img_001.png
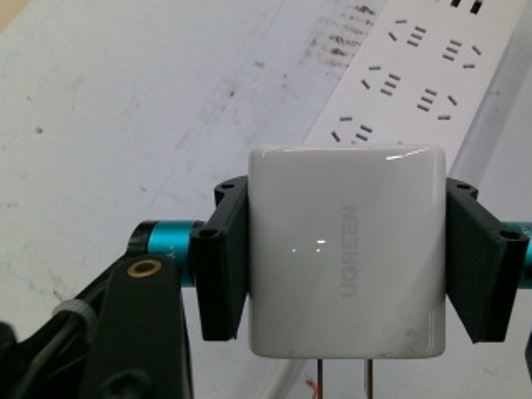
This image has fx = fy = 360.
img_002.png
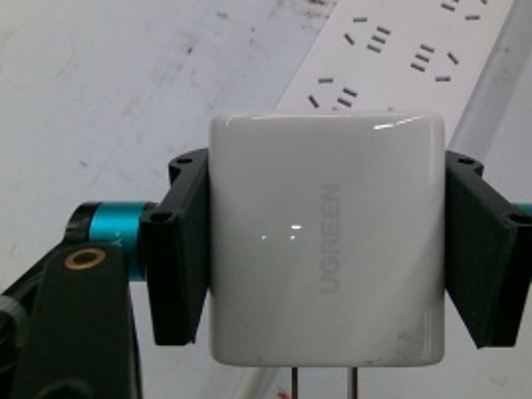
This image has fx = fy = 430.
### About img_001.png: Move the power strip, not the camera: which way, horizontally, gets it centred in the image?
left

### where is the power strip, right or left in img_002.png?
right

